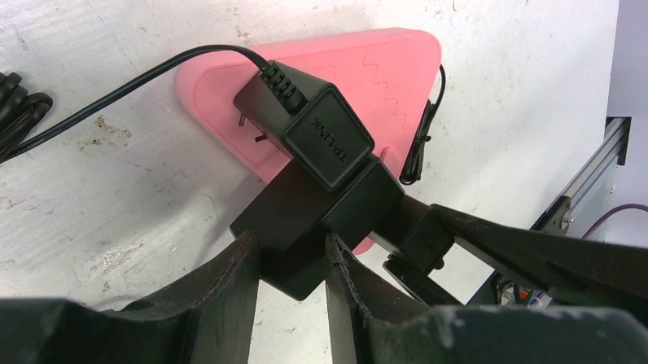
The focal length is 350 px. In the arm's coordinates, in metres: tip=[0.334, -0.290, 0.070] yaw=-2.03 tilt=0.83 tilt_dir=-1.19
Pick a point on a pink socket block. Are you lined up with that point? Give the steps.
Pink socket block: pixel (380, 63)
Going straight down, the gripper lands at: (291, 239)
Gap right in the picture ≈ 0.065 m
Gap up in the picture ≈ 0.074 m
Picture right, in the arm's axes = (cos(yaw), sin(yaw)) = (cos(-2.03), sin(-2.03)) = (-0.443, -0.896)
Picture up, in the arm's axes = (-sin(yaw), cos(yaw)) = (0.896, -0.443)
Move = gap right × picture right + gap up × picture up = 0.065 × (-0.443, -0.896) + 0.074 × (0.896, -0.443) = (0.038, -0.091) m
Target = tip + move = (0.334, -0.290) + (0.038, -0.091) = (0.372, -0.381) m
Length of the move = √(0.038² + (-0.091)²) = 0.099 m
Lined up (within 0.02 m)? 0.099 ≥ 0.02, so no
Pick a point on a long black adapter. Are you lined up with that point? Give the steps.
Long black adapter: pixel (334, 191)
Going straight down, the gripper lands at: (291, 239)
Gap right in the picture ≈ 0.016 m
Gap up in the picture ≈ 0.020 m
Picture right, in the arm's axes = (cos(yaw), sin(yaw)) = (cos(-2.03), sin(-2.03)) = (-0.443, -0.896)
Picture up, in the arm's axes = (-sin(yaw), cos(yaw)) = (0.896, -0.443)
Move = gap right × picture right + gap up × picture up = 0.016 × (-0.443, -0.896) + 0.020 × (0.896, -0.443) = (0.011, -0.023) m
Target = tip + move = (0.334, -0.290) + (0.011, -0.023) = (0.345, -0.313) m
Length of the move = √(0.011² + (-0.023)²) = 0.025 m
Lined up (within 0.02 m)? 0.025 ≥ 0.02, so no
